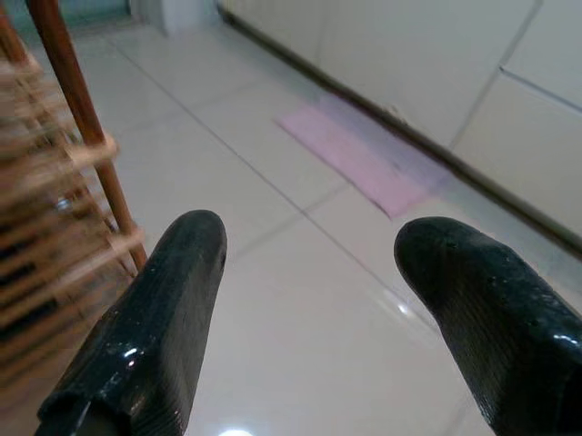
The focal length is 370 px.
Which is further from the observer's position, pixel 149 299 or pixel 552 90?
pixel 552 90

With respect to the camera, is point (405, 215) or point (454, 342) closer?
point (454, 342)

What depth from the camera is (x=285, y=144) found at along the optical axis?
1.01 m

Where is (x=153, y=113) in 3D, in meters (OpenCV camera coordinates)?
(-0.382, -0.273, 1.011)

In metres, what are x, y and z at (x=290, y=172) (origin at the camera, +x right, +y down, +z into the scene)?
(-0.002, -0.106, 0.954)

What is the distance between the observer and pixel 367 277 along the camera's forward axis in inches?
31.83

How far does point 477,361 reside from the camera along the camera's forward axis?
0.231 ft

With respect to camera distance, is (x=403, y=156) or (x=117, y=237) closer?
(x=117, y=237)

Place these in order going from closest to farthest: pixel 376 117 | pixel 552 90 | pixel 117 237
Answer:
1. pixel 117 237
2. pixel 552 90
3. pixel 376 117

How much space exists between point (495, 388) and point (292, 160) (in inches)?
36.53

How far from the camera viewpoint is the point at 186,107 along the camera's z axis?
3.410 feet

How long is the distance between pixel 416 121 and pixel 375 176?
0.20 m

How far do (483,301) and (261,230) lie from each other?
785 millimetres

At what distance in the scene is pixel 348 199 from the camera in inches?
36.37

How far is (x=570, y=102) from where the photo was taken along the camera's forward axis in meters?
0.73

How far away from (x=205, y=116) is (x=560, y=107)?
2.782 ft

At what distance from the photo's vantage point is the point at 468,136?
0.92 m

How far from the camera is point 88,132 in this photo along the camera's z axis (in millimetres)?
437

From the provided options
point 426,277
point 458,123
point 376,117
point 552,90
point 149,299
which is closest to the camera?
point 149,299

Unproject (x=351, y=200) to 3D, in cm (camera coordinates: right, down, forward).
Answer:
(15.1, -3.1, 92.4)

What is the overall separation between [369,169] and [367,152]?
6.8 centimetres

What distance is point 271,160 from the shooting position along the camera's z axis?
38.10 inches

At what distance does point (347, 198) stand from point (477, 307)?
0.86m
